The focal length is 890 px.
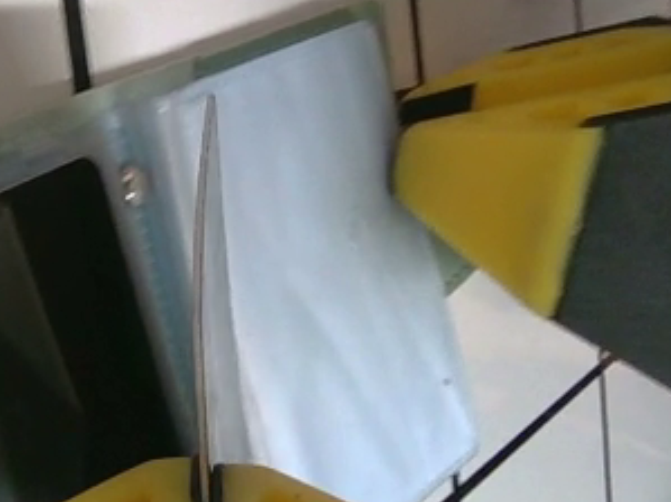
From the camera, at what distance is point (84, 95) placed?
12.9cm

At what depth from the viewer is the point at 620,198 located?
0.510 ft

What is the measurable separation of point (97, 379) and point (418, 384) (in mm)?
77

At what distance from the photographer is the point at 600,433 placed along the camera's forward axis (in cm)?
31.3

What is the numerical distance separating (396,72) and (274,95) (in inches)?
2.21

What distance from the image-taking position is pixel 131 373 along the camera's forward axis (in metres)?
0.136

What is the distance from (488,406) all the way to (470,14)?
10.2 cm

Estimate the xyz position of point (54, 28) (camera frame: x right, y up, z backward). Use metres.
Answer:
(-0.041, 0.033, -0.124)

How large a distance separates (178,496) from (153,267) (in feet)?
0.193

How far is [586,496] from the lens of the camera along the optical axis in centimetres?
30.5

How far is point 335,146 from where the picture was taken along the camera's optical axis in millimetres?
165

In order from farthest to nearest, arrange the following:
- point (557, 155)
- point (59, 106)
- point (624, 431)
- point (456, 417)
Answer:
point (624, 431) > point (456, 417) > point (557, 155) > point (59, 106)

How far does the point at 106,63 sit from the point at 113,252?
0.029 meters

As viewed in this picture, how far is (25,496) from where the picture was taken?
0.121m

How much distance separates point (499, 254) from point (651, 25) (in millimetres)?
77

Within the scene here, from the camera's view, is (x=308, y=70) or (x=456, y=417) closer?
(x=308, y=70)

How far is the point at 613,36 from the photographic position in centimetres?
20.2

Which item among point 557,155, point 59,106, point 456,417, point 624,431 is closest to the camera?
point 59,106

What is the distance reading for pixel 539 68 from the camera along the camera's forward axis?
193mm

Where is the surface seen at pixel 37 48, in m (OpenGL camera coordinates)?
(-0.043, 0.029, -0.122)

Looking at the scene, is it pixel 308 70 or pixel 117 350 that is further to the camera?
pixel 308 70

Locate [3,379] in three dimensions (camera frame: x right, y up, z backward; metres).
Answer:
(-0.045, -0.018, -0.117)
